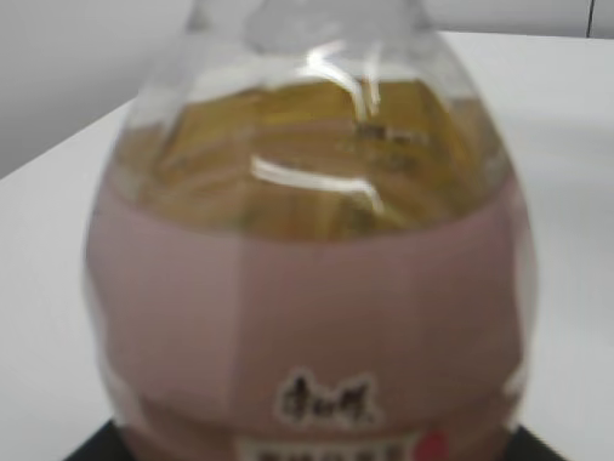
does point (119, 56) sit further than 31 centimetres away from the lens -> yes
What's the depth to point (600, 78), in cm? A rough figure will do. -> 51 centimetres
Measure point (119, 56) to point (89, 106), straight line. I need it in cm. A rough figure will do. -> 7 centimetres
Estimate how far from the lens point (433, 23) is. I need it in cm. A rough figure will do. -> 66 centimetres
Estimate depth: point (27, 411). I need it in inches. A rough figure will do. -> 12 inches
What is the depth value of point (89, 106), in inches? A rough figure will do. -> 25 inches
